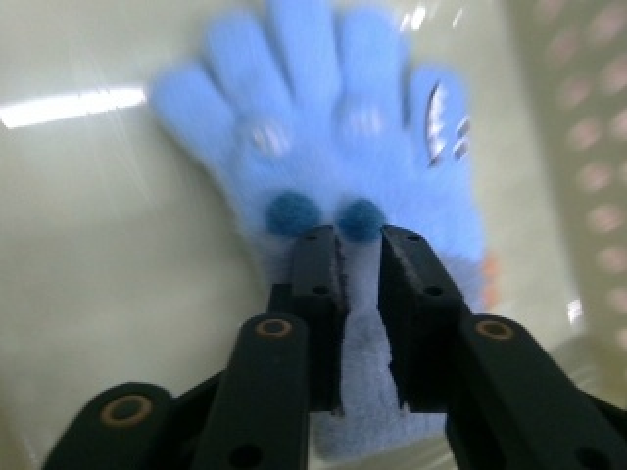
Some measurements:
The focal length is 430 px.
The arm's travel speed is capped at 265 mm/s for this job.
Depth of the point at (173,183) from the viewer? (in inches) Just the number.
5.1
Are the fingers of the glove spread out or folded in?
Spread out
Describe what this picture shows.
A black two-jawed gripper is over a fuzzy blue and grey glove with dark blue pom-poms, lying in a pale plastic container with holes in its side.
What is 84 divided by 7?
84 divided by 7 is 12.
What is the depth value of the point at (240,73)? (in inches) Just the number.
4.6
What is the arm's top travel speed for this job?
The arm's top travel speed is 265 mm/s.
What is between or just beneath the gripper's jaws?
A blue and grey fuzzy glove
